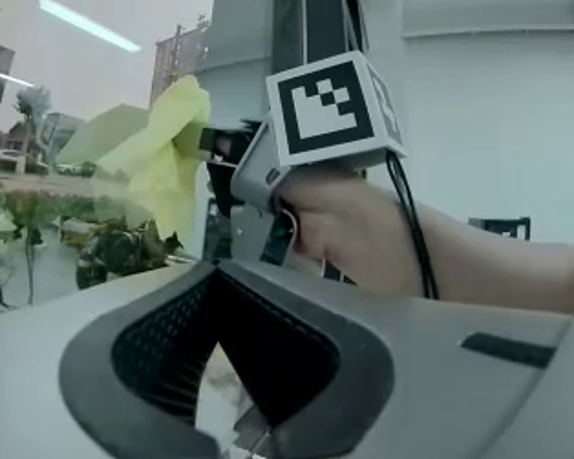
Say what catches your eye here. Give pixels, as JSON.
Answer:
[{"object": "cloth", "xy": [154, 156]}]

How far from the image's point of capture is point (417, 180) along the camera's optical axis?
2435 millimetres

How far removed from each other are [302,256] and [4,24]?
0.486 metres

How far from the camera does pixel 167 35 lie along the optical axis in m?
0.446

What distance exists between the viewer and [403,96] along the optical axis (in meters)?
1.494

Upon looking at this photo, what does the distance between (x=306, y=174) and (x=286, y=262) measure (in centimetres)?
6.9

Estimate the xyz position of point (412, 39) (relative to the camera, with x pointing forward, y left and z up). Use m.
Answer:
(2.199, -1.303, 1.653)

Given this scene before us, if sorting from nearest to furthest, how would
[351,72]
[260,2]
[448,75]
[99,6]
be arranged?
[351,72]
[99,6]
[260,2]
[448,75]

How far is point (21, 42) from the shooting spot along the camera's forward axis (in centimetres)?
21.0

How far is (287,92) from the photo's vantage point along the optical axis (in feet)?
0.519

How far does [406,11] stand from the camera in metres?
1.928

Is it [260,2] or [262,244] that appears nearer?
[262,244]

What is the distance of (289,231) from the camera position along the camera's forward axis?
205mm

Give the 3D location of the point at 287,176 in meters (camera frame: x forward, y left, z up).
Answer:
(0.176, -0.001, 0.033)

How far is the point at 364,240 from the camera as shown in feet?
0.646

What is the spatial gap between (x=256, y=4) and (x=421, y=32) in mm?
2225

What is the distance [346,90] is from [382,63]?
5.556 feet

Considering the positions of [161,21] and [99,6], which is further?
[161,21]
